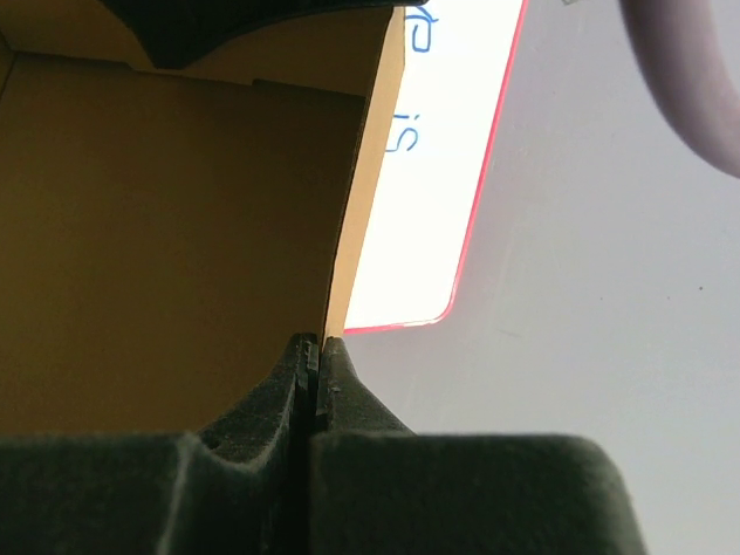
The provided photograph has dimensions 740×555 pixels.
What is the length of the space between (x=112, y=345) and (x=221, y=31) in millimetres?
130

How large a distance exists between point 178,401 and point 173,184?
0.299 feet

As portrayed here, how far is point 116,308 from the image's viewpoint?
205 millimetres

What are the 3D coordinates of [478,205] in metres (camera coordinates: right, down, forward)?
(0.115, -0.077, 0.553)

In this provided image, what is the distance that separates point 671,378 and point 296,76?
0.50 m

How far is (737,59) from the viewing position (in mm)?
499

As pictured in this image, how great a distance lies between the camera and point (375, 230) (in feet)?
1.52

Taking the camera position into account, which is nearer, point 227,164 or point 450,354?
point 227,164

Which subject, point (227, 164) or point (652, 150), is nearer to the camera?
point (227, 164)

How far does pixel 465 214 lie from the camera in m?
0.51

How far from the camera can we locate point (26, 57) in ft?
0.74

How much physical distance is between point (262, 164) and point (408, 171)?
263 mm

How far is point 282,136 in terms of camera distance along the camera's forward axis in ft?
0.70

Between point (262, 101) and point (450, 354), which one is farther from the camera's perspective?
point (450, 354)

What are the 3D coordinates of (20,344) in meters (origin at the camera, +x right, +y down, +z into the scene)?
(-0.147, 0.028, 0.203)

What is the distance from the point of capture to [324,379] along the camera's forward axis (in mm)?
104

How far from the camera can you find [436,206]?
490 mm

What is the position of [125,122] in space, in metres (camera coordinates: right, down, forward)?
(-0.109, -0.069, 0.220)

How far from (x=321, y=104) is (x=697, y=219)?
0.45m

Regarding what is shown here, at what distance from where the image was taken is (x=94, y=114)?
221 mm

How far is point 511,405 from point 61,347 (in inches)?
18.78
